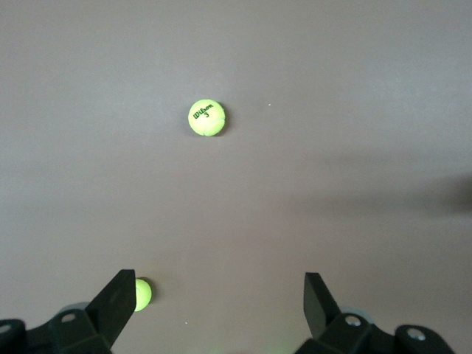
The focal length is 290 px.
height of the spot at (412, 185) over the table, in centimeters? approximately 0.0 centimetres
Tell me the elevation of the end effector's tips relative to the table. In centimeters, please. approximately 43.3 centimetres
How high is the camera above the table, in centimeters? approximately 58.2 centimetres
